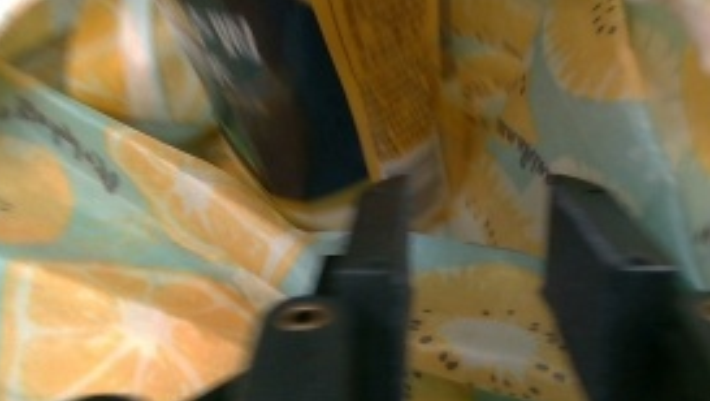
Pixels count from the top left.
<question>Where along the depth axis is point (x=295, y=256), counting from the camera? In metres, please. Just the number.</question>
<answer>0.122</answer>
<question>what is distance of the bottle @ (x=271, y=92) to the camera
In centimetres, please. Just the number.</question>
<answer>9.6</answer>
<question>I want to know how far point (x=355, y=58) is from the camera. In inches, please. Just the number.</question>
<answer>3.5</answer>
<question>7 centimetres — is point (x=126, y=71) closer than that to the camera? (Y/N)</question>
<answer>N.</answer>
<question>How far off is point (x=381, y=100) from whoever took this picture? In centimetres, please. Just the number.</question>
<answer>10.1</answer>
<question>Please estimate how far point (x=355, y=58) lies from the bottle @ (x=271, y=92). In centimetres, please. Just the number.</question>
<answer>1.5</answer>
